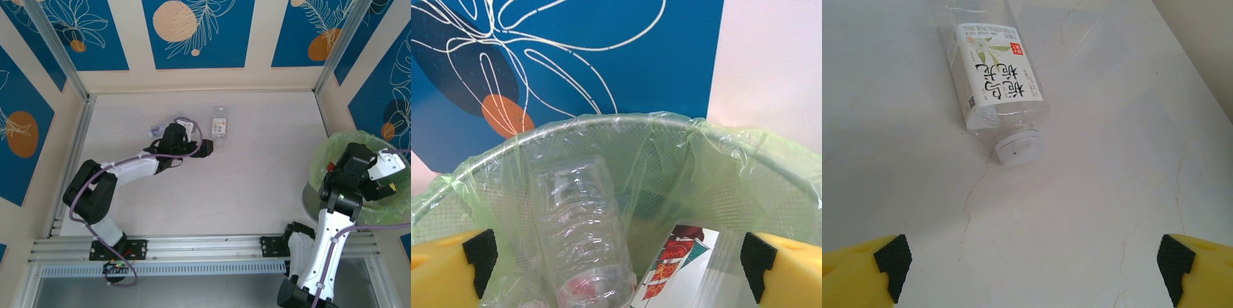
Is the white-labelled bottle seen at <995, 77> within a radius of 200 mm around the gripper fingertips? Reply YES or NO.

YES

